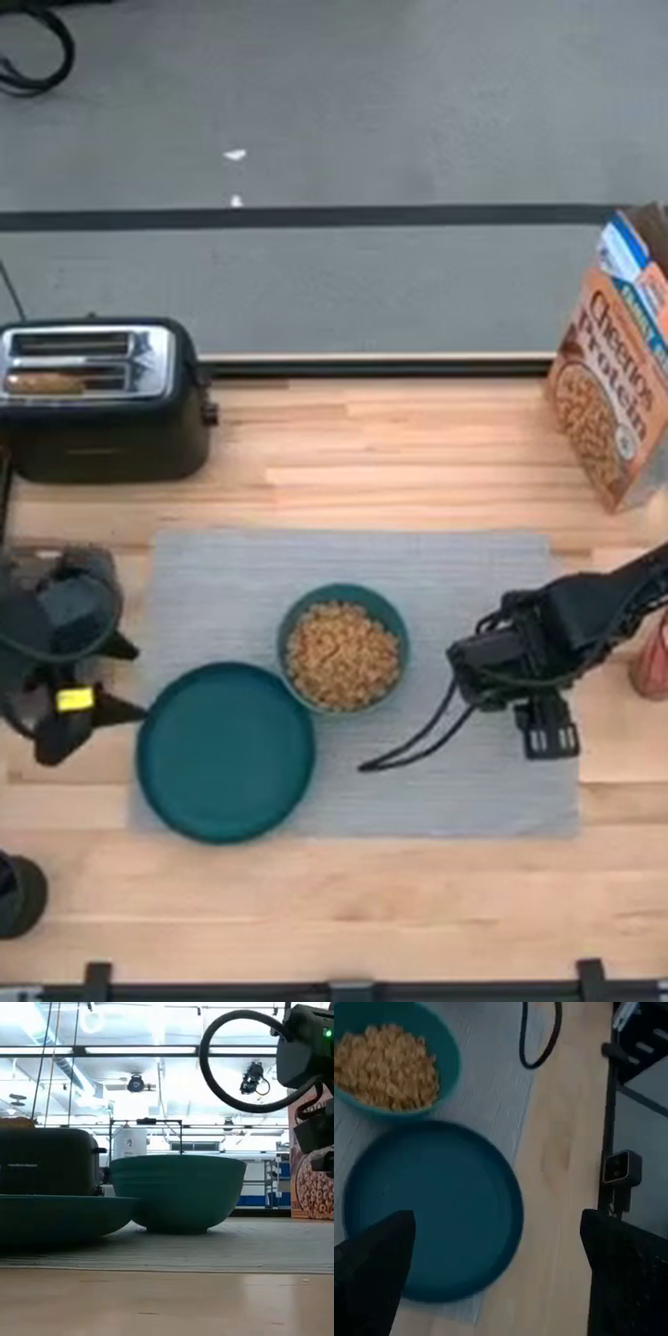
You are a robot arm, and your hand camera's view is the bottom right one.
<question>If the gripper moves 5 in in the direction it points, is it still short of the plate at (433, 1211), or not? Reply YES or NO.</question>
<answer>YES</answer>
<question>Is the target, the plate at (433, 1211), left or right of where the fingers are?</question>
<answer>left</answer>
